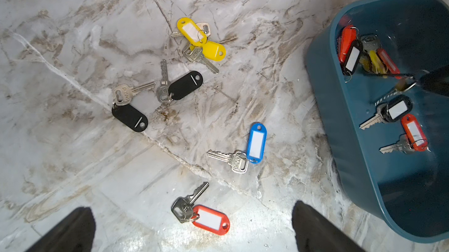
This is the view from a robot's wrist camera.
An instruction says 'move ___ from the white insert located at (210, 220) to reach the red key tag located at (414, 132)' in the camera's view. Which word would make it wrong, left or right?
left
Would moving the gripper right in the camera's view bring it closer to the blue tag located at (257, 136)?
yes
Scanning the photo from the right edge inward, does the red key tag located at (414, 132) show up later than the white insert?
no
